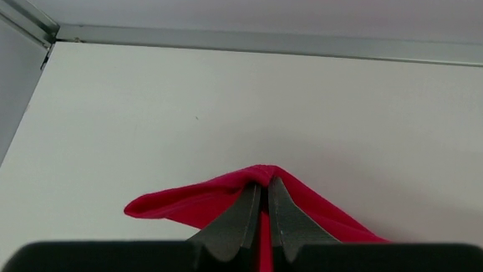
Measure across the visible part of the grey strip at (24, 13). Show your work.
Physical size ≈ 3.6 cm
Opposite edges: (15, 27), (32, 4)
Size in pixels = √((32 - 15)² + (27 - 4)²) = 29 px
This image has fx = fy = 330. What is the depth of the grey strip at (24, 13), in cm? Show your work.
Depth = focal length · physical size / size in pixels = 330 · 3.6 / 29 = 41.0 cm
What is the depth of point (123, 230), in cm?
31.2
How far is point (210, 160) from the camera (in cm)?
31.6
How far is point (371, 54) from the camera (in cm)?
32.0
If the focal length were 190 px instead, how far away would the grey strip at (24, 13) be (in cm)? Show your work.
Depth = focal length · physical size / size in pixels = 190 · 3.6 / 29 = 23.6 cm
